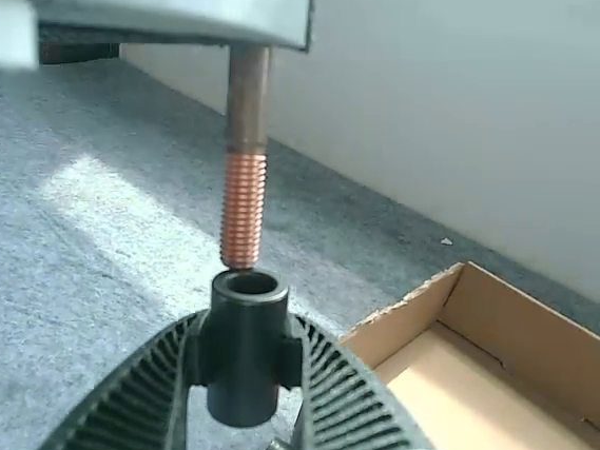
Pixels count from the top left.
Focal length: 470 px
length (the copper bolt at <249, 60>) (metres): 0.054
